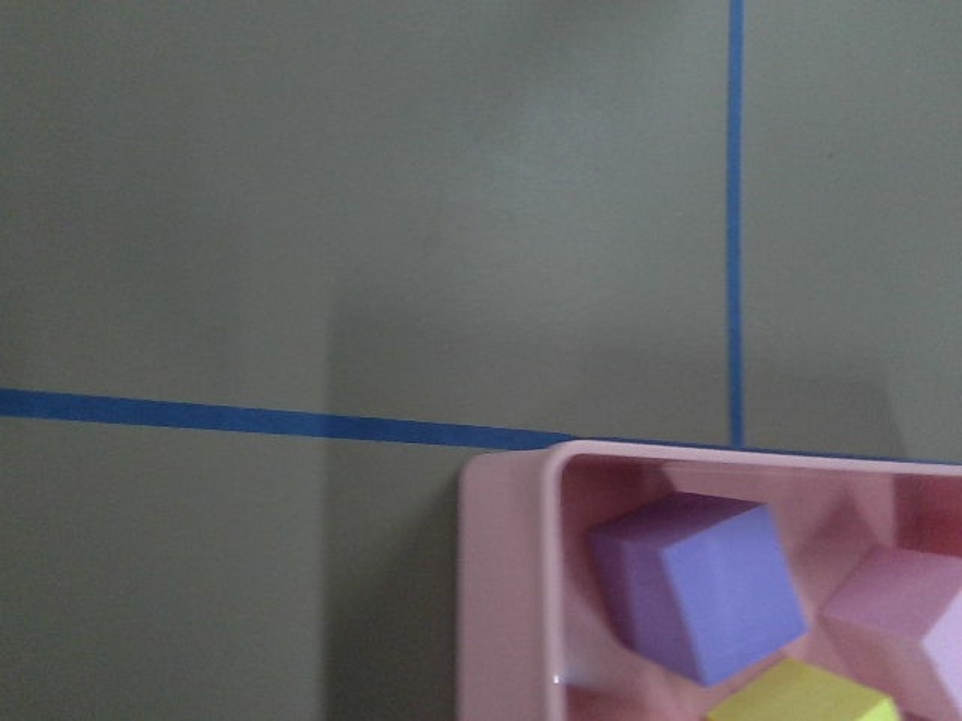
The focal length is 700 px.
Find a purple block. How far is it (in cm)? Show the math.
Location: (693, 570)
Endpoints: (667, 496), (728, 678)
Size in the image = sqrt((728 - 667)**2 + (678 - 496)**2) = 192 px
Physical size ~ 8.5 cm
Depth = focal length * physical size / size in the image = 700 * 8.5 / 192 = 31.0 cm
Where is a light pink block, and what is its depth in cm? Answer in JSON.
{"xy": [893, 616], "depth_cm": 35.8}
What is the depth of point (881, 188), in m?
0.431
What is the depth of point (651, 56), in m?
0.370
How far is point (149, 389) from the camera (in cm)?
27.2
